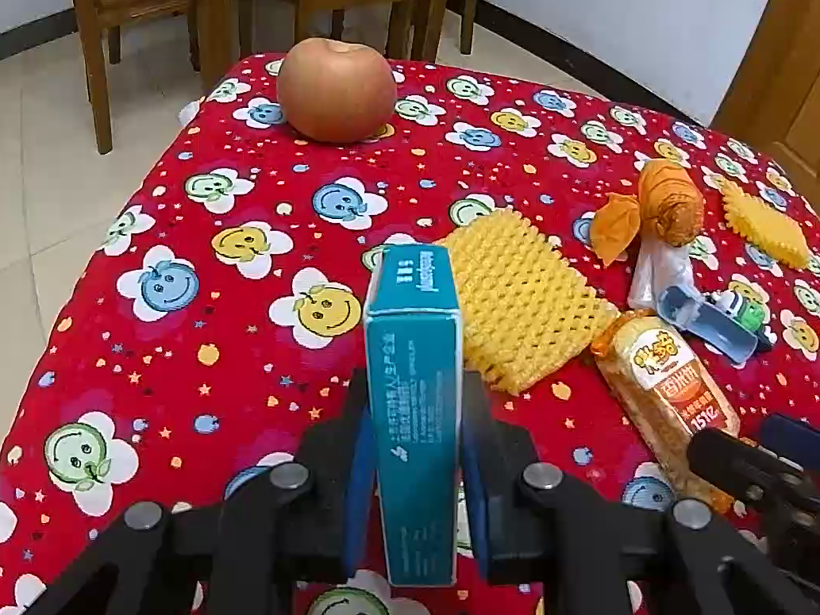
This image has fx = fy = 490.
How much jaw opening does the upright teal carton require? I need it in cm. 1.8
Which one's nearer, the upright teal carton or the apple? upright teal carton
What's the straight distance from the counter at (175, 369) over to the upright teal carton at (415, 369)? I need it in cm. 12.7
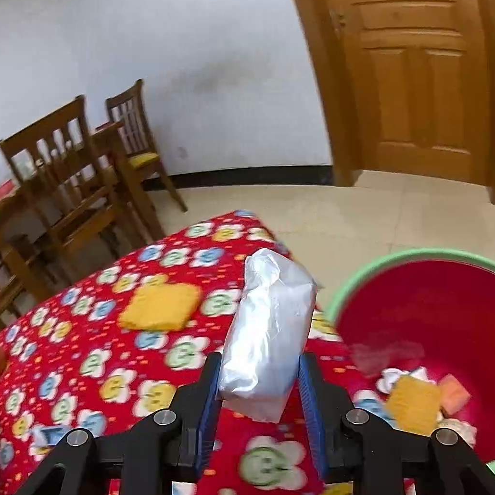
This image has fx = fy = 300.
How much jaw opening does the silver plastic packet require? I need it in cm. 2.9
Which one's nearer, the door or the silver plastic packet? silver plastic packet
What's the straight distance from the silver plastic packet at (269, 325) over to the door at (415, 66)? I need it in cm. 164.2
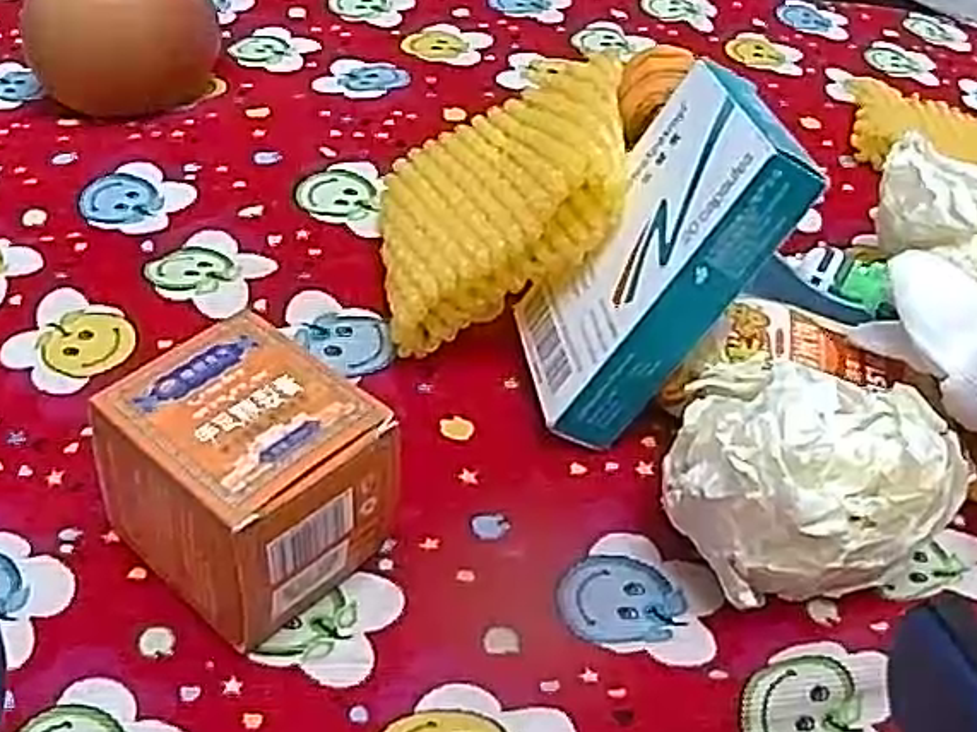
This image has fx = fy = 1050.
How much jaw opening does the orange box at (242, 476) require? I need it in cm. 6.1
Which one's nearer, the crumpled paper ball or the teal-and-white box at (675, 253)? crumpled paper ball
What's the straight distance from the orange box at (242, 476) over to the teal-and-white box at (675, 253)? I need it in cm. 10.8
